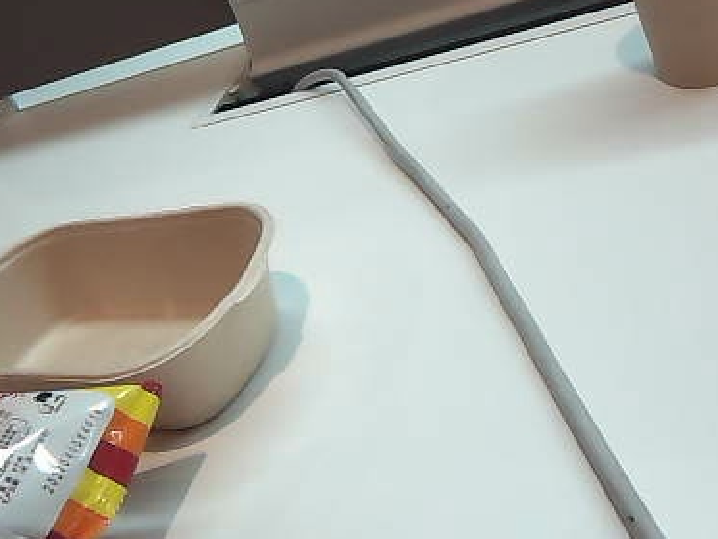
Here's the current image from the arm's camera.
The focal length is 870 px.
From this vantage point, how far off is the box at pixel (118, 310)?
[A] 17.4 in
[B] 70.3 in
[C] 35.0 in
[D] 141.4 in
[A] 17.4 in
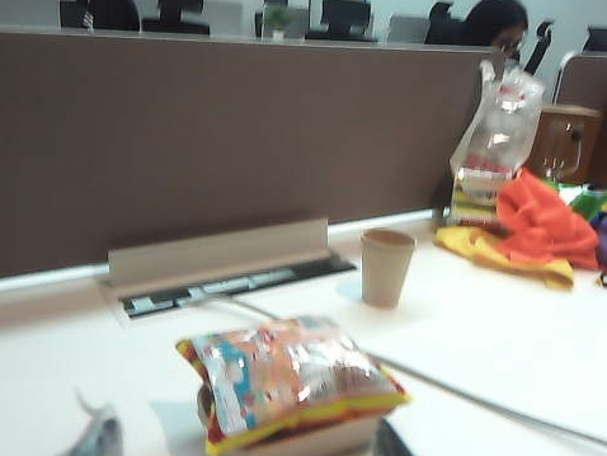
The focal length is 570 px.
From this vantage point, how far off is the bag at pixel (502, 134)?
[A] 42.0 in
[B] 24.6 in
[A] 42.0 in
